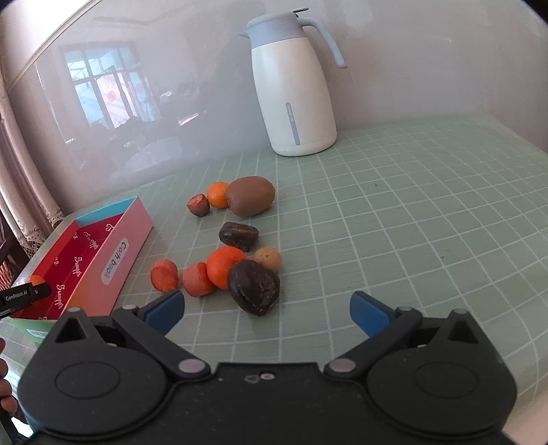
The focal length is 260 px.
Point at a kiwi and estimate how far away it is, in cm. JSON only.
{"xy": [250, 200], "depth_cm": 30.5}
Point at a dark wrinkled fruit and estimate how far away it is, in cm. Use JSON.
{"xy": [254, 286], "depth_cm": 18.5}
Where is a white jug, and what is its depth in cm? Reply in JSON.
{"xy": [294, 92], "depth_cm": 37.4}
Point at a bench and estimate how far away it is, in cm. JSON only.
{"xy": [410, 205], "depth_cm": 25.9}
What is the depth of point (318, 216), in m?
0.290
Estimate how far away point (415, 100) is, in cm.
45.8
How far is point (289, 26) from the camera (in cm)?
31.7
